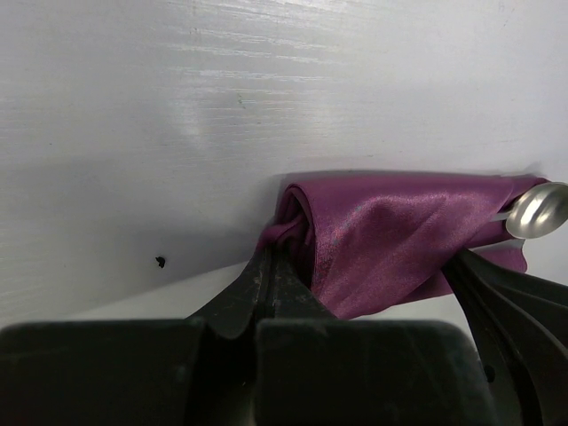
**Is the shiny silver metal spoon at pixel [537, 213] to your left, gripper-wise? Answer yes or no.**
no

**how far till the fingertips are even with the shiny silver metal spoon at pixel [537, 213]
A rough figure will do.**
I'd say 76 mm.

